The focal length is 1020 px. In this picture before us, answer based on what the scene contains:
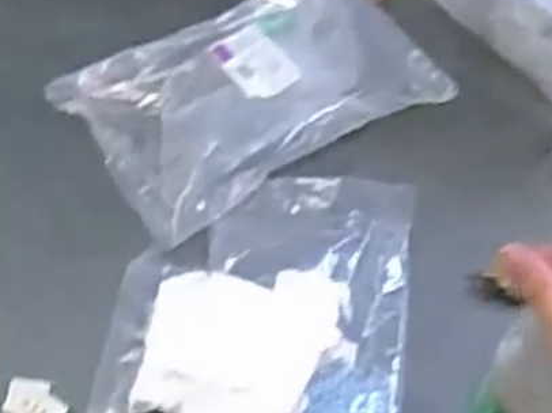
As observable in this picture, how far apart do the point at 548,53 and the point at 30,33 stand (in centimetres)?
45.4

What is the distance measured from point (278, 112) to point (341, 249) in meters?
0.114

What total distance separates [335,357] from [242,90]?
0.212 meters

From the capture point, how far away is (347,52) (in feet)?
2.666

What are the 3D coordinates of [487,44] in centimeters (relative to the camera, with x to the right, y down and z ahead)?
(18.5, -14.2, 89.8)

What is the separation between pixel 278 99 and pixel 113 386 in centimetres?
25.3

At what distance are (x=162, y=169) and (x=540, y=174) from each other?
31.4cm

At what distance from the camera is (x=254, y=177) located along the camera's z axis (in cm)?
76.3

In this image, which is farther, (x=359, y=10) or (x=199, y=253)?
(x=359, y=10)

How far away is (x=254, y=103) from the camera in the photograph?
2.521 ft

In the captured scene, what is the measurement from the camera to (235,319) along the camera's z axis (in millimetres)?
722

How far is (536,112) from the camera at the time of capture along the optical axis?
86.5 cm

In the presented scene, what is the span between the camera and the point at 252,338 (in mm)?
714

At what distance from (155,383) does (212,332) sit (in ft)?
0.219

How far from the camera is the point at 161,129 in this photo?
30.52 inches

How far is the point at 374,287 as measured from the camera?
750 mm

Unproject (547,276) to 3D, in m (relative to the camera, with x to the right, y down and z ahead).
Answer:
(0.135, 0.035, 0.510)

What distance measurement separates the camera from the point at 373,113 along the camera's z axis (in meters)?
0.782

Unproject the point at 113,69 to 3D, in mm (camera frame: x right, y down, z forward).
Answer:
(-128, -108, 800)

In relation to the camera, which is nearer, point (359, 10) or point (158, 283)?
point (158, 283)

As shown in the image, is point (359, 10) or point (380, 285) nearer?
point (380, 285)
